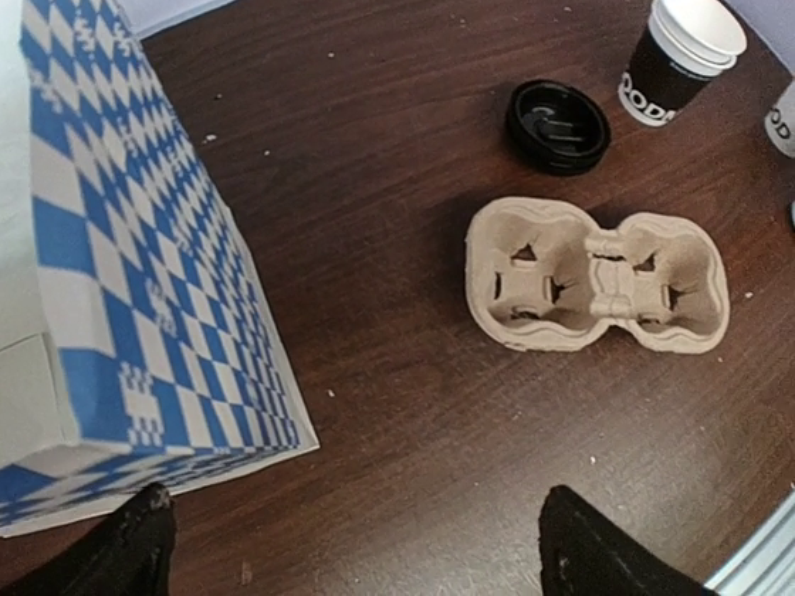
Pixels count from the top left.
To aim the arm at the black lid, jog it 6.6 in to the right and 1.8 in up.
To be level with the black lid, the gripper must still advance 12.7 in.
